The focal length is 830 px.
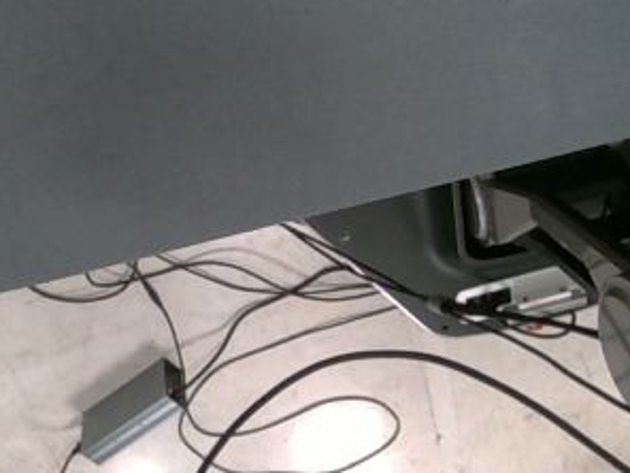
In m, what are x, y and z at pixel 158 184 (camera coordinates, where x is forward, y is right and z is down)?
(0.279, -0.053, -0.018)

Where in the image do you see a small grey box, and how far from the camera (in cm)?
(133, 408), 147.1 cm

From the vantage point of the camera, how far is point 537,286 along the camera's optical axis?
42.97 inches

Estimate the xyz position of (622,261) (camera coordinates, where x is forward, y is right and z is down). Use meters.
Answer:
(0.681, 0.241, 0.019)

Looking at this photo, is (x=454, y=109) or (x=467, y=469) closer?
(x=454, y=109)

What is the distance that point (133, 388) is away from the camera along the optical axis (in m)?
1.496

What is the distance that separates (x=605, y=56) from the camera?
0.943 ft

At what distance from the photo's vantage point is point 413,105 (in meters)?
0.282

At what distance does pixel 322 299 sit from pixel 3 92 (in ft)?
4.078

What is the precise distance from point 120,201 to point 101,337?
1217 mm

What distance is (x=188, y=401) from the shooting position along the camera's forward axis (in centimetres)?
156.2

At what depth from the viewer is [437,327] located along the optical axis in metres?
1.073

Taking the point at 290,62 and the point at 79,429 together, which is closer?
the point at 290,62

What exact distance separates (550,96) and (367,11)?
0.243 ft

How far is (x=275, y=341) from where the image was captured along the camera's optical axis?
4.975ft

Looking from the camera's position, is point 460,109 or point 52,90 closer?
point 52,90

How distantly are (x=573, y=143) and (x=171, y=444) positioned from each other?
56.67 inches

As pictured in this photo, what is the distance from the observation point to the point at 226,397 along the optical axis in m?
1.579
